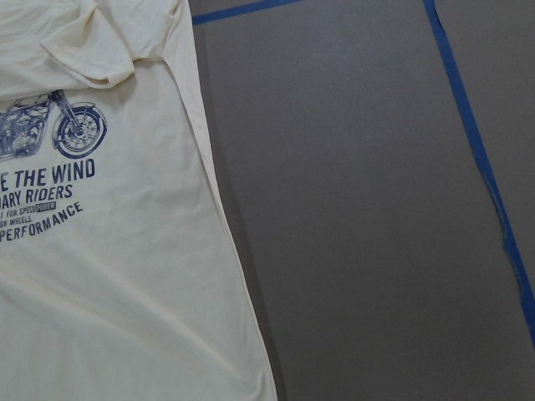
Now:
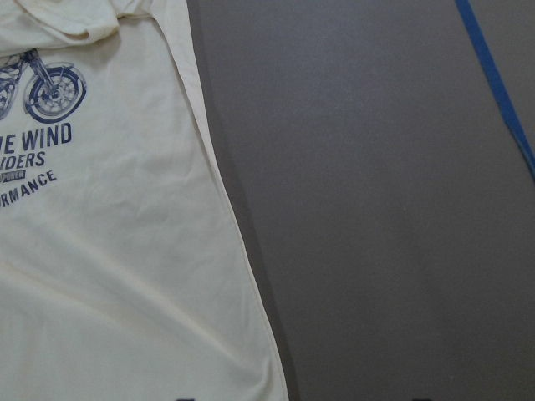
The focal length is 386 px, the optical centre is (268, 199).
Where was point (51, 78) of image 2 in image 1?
[76, 116]
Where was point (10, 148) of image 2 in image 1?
[42, 181]
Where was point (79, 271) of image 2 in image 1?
[103, 292]
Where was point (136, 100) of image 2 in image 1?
[151, 139]
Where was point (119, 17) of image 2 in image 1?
[134, 61]
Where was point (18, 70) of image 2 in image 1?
[47, 108]
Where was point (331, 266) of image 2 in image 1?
[318, 293]
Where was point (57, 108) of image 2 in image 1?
[81, 144]
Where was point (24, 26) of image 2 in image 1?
[51, 69]
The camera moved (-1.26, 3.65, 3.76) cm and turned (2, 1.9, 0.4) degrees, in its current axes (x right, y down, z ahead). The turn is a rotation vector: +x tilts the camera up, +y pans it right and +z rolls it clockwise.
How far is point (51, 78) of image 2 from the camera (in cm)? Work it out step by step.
Same point in image 1: (76, 116)
Lens distortion: small
With the camera's turn undone = (76, 116) rotated by (-2, -1.9, -0.4) degrees = (61, 130)
Shift in y = 130 - 78 = 52 px
Pixels from centre = 130 - 199 = -69 px
Depth = (focal length × move down - pixels from centre × move ahead) / shift = (386 × 3.65 - (-69) × 3.76) / 52 = (1408.9 - (-259.44)) / 52 = 1668.34 / 52 = 32.1 cm
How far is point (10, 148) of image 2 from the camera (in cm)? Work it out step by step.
Same point in image 1: (42, 181)
Lens distortion: small
With the camera's turn undone = (42, 181) rotated by (-2, -1.9, -0.4) degrees = (25, 196)
Shift in y = 196 - 148 = 48 px
Pixels from centre = 196 - 199 = -3 px
Depth = (focal length × move down - pixels from centre × move ahead) / shift = (386 × 3.65 - (-3) × 3.76) / 48 = (1408.9 - (-11.28)) / 48 = 1420.18 / 48 = 29.6 cm
